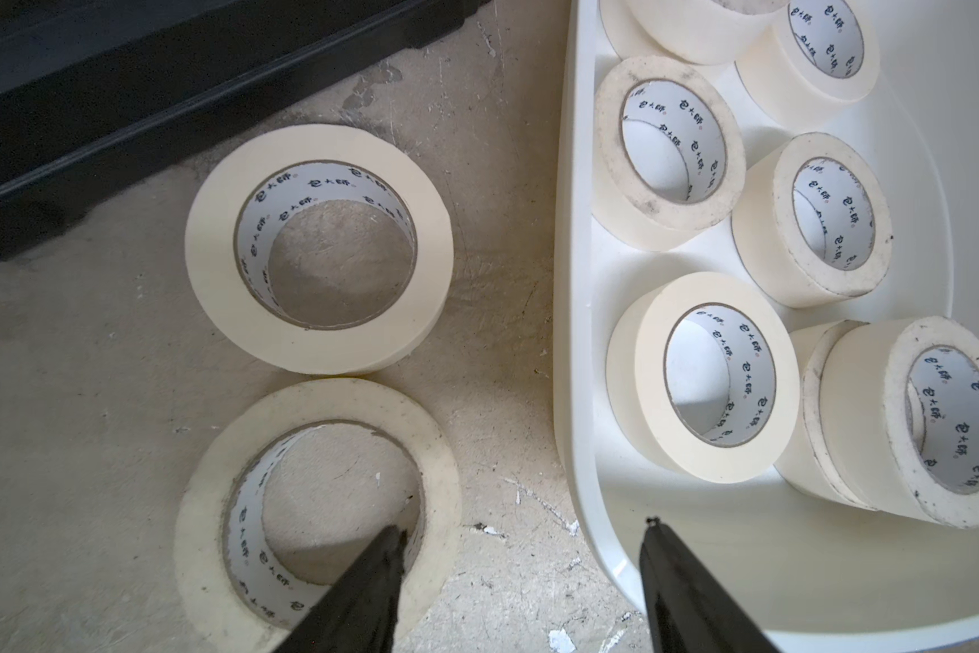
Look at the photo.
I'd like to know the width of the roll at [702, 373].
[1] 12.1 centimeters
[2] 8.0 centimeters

1

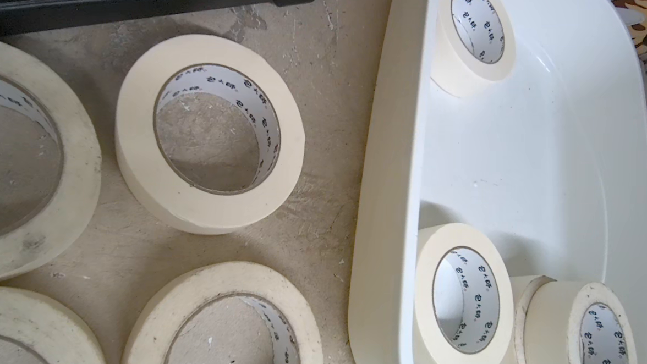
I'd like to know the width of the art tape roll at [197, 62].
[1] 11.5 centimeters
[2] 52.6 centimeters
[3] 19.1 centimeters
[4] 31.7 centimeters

1

